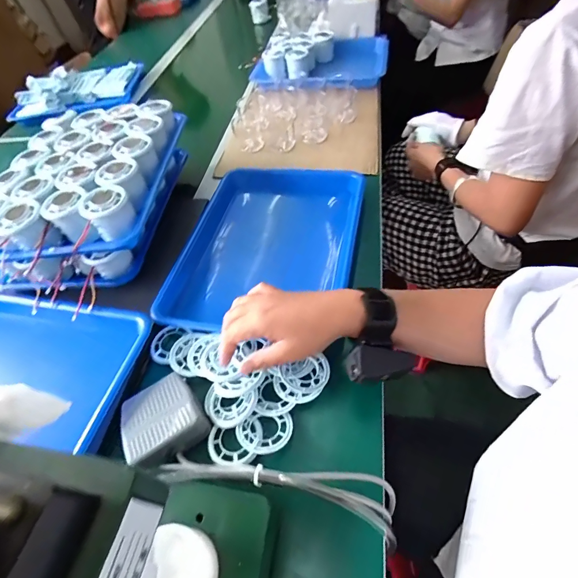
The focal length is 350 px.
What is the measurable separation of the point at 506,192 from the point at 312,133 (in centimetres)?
39.5

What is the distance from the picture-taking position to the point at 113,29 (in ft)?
4.563

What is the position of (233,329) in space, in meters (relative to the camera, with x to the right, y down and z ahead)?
(-0.054, 0.040, 0.347)

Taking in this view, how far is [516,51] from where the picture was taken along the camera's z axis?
464 mm

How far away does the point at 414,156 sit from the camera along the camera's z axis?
0.762m

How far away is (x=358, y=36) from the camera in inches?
38.84

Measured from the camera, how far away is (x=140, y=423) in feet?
1.226

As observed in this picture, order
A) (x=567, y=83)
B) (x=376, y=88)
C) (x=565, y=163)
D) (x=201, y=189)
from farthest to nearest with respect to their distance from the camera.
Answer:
(x=376, y=88) → (x=201, y=189) → (x=565, y=163) → (x=567, y=83)

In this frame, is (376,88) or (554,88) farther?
(376,88)

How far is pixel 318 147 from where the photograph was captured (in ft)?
2.297

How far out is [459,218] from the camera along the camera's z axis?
2.365ft

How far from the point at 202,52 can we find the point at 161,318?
1.858 m

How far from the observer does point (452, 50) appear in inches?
50.40

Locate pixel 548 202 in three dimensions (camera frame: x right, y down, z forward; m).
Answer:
(0.420, -0.140, 0.549)

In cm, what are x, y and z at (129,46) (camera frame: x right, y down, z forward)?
(-67.1, -102.4, 147.3)

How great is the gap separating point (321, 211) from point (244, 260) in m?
0.210

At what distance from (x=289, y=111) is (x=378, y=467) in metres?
0.727

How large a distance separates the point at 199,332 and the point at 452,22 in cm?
165.1

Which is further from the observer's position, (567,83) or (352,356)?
(567,83)

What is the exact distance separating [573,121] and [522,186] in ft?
0.307

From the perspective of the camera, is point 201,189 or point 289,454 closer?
point 289,454

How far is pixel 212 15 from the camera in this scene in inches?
68.30

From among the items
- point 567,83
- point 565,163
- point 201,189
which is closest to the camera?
point 567,83
